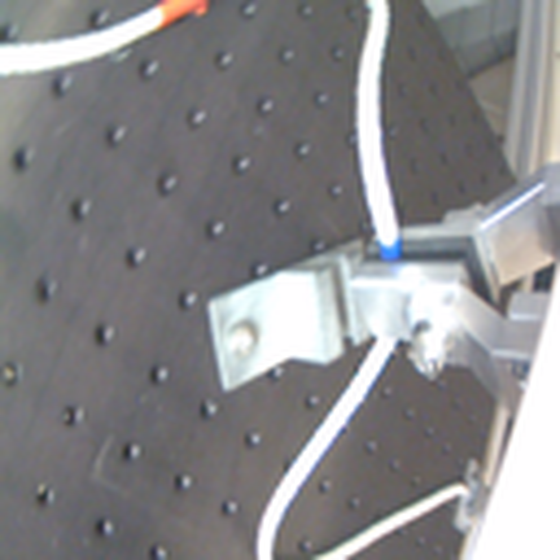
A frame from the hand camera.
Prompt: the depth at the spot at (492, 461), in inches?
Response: 13.1 inches

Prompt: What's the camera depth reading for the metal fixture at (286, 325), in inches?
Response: 7.9 inches

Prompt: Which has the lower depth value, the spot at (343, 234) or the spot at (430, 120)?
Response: the spot at (343, 234)

